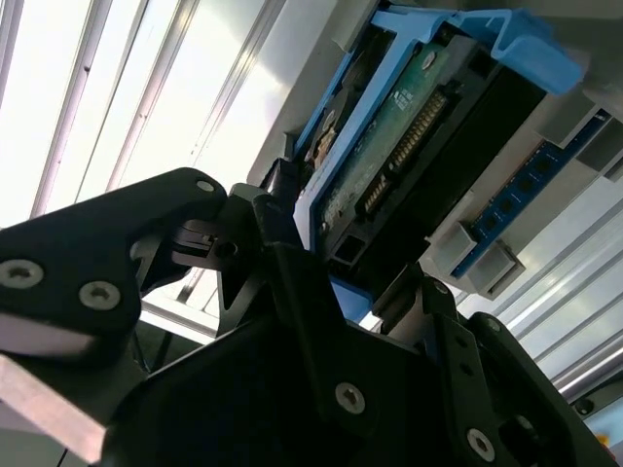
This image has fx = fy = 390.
(1) does the camera sit more than 3 inches from point 371,36
True or false?
Solution: true
(2) In the actual world, point 560,221 is how far from point 258,236? A rough figure will do.
Solution: A string stretched from point 560,221 to point 258,236 would measure 11 inches.
(3) quick q: point 258,236 farther from cam than point 560,221? True or false?
Solution: false
(4) Which is closest to the camera between point 158,362 and point 70,180?
Solution: Comparing point 158,362 and point 70,180, the smaller distance from the camera belongs to point 70,180.
(5) i need the depth for point 458,250
A rough figure will do.
Solution: The camera depth at point 458,250 is 11 inches.
(6) Let me know the depth of point 447,270. A rough figure will do.
Solution: Point 447,270 lies at roughly 11 inches from the camera.
